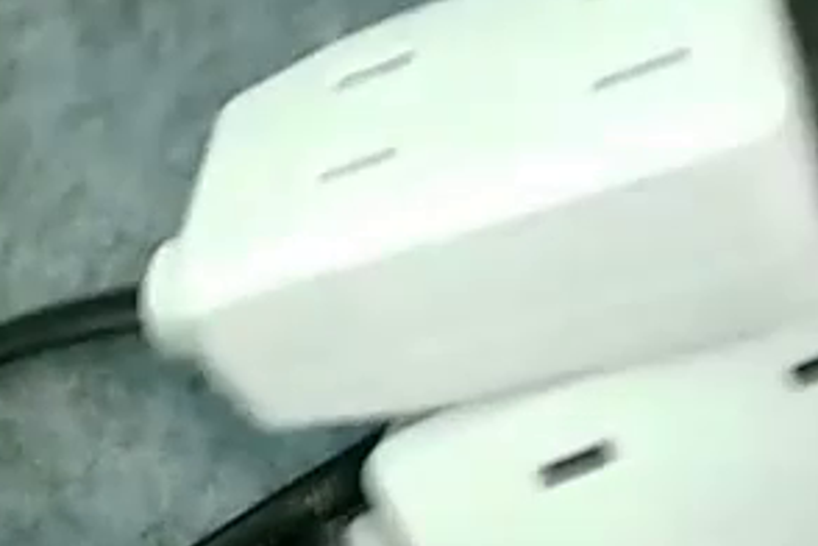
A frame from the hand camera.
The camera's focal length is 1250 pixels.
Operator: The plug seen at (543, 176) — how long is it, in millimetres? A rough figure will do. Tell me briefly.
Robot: Estimated 52mm.
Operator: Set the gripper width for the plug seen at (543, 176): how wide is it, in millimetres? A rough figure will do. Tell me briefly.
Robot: Roughly 32mm.
